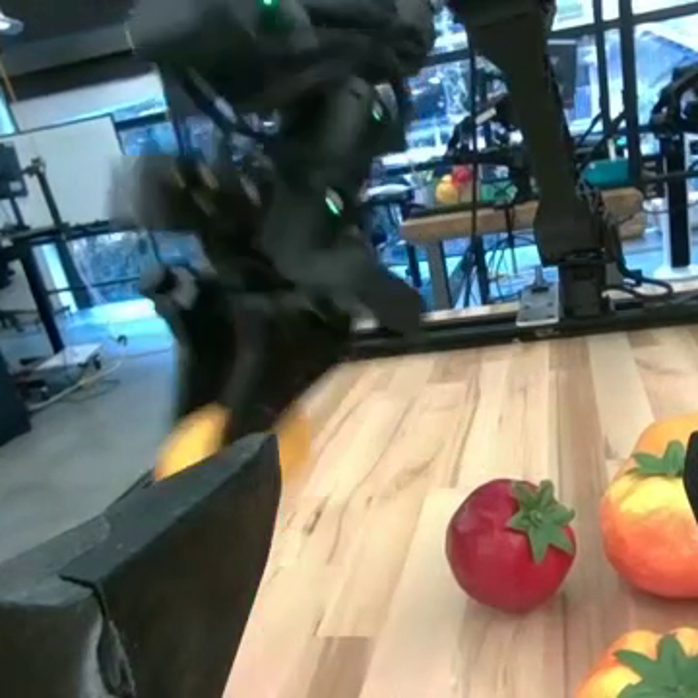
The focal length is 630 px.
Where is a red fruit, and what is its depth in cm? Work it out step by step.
Location: (510, 545)
Edges: (510, 479), (510, 611)
Size in the image = 611 − 479 = 132 px
Actual size ≈ 6.6 cm
Depth = focal length × actual size ÷ size in the image = 630 × 6.6 ÷ 132 = 31.5 cm
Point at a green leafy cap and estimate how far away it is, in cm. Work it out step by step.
Location: (541, 520)
Edges: (541, 483), (541, 561)
Size in the image = 561 − 483 = 78 px
Actual size ≈ 4.1 cm
Depth = focal length × actual size ÷ size in the image = 630 × 4.1 ÷ 78 = 33.1 cm
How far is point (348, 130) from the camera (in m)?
0.309
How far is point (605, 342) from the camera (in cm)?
70.4
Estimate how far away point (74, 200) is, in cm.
409.9
